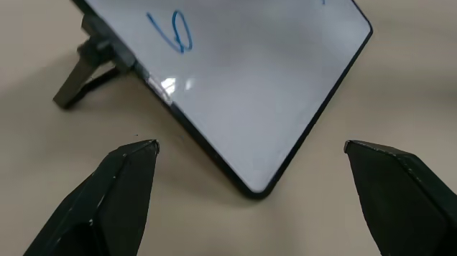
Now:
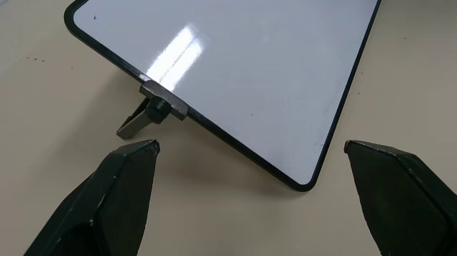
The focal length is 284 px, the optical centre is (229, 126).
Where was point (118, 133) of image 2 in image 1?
[54, 98]
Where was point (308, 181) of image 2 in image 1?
[262, 190]
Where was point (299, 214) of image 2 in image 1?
[243, 227]
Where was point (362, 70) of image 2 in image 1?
[341, 95]
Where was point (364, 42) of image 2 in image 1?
[347, 71]
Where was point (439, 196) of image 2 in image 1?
on the gripper
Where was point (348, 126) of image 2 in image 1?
[319, 143]
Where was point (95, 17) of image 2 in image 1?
out of view
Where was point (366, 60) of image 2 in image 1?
[346, 87]
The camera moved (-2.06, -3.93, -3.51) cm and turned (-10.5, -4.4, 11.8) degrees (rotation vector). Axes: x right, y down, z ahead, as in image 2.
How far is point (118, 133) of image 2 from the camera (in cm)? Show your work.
Same point in image 1: (54, 98)
Lens distortion: small
With the camera's turn undone = (54, 98) rotated by (10.5, 4.4, -11.8) degrees = (72, 81)
Parallax in y = 81 - 133 = -52 px
Pixels from centre = 81 - 126 = -45 px
Depth = (focal length × move down - pixels from centre × move ahead) / parallax = (284 × (-3.93) - (-45) × (-3.51)) / (-52) = (-1116.12 - 157.95) / (-52) = -1274.07 / (-52) = 24.5 cm
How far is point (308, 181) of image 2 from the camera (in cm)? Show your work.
Same point in image 1: (262, 190)
Lens distortion: small
With the camera's turn undone = (262, 190) rotated by (10.5, 4.4, -11.8) degrees = (290, 128)
Parallax in y = 128 - 181 = -53 px
Pixels from centre = 128 - 126 = 2 px
Depth = (focal length × move down - pixels from centre × move ahead) / parallax = (284 × (-3.93) - 2 × (-3.51)) / (-53) = (-1116.12 - (-7.02)) / (-53) = -1109.1 / (-53) = 20.9 cm
